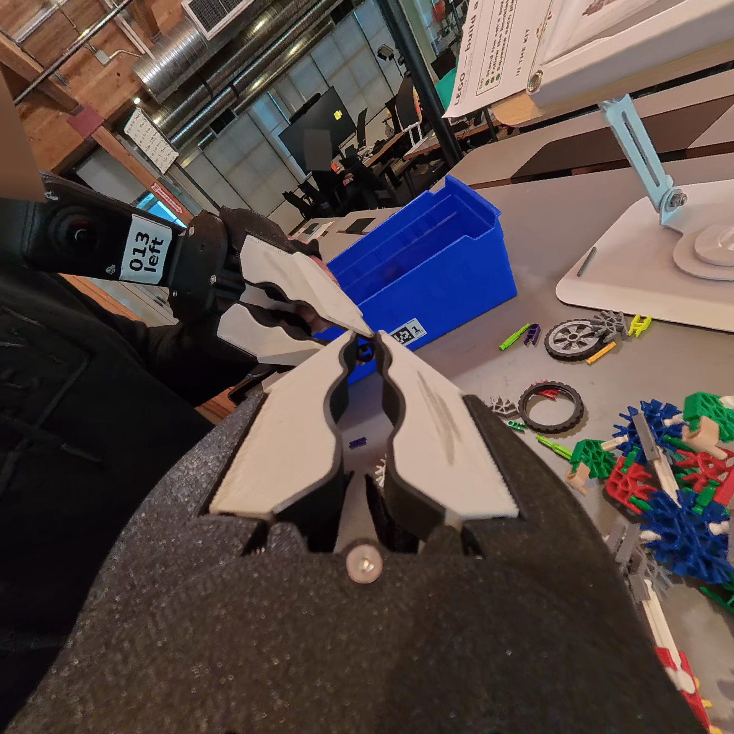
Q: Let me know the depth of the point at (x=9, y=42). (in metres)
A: 2.675 metres
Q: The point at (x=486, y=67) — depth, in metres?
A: 0.278 metres
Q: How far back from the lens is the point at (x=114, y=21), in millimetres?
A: 3141 millimetres
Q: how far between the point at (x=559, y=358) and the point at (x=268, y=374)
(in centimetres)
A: 43.4 centimetres
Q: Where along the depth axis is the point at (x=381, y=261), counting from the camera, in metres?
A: 0.515 metres
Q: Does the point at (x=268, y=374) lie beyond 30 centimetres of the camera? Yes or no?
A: yes
